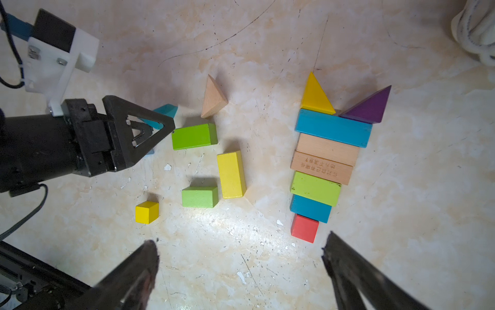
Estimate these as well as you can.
To crop this photo so the green bar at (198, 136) stays in but the red cube at (305, 226) is cut off, which side should I trim from, right or left?
[a] left
[b] right
Answer: b
Which side edge of the image is the green bar not nearer to than the red cube at (305, 226), right or left?
[a] left
[b] right
Answer: b
If paint floods the photo upward from the bottom, does the red cube at (305, 226) stay clear of it longer than the green bar?
[a] no
[b] yes
Answer: a
